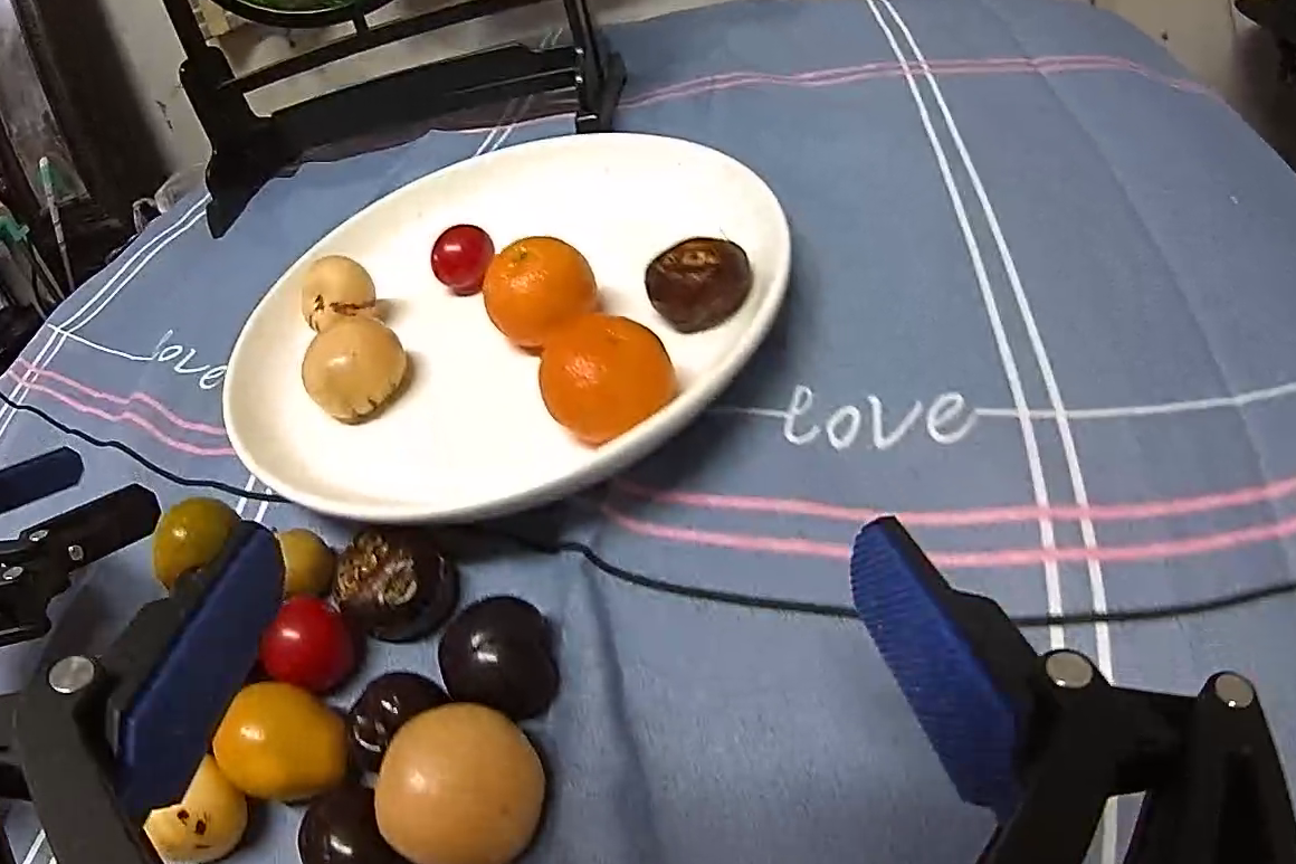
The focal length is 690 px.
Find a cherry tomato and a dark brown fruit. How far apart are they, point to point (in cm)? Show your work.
Cherry tomato: at (463, 256), depth ≈ 32.3 cm
Dark brown fruit: at (698, 282), depth ≈ 25.6 cm
Offset across the image ≈ 10.1 cm
Depth offset = 32.3 − 25.6 = 6.7 cm
Total distance = √(offset across the image² + depth offset²) = √(10.1² + 6.7²) = 12.1 cm
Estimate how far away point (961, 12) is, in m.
0.437
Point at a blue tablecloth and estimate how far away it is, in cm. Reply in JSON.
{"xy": [1083, 271], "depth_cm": 22.0}
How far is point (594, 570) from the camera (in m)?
0.200
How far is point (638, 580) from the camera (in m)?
0.197
